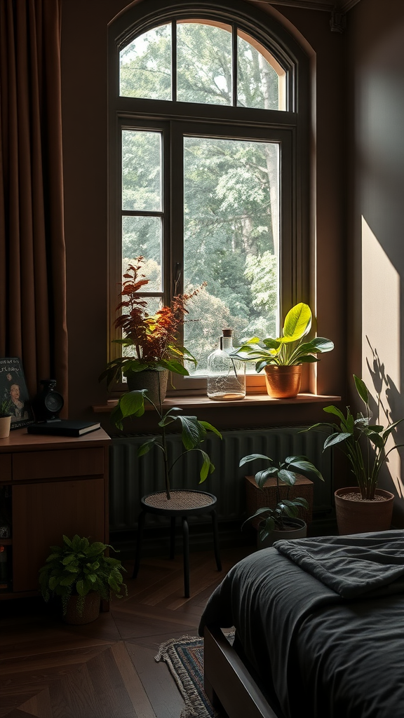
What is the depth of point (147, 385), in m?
3.234
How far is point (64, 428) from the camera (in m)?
2.803
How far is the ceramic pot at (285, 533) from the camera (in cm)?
310.7
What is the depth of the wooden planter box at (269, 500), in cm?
338.3
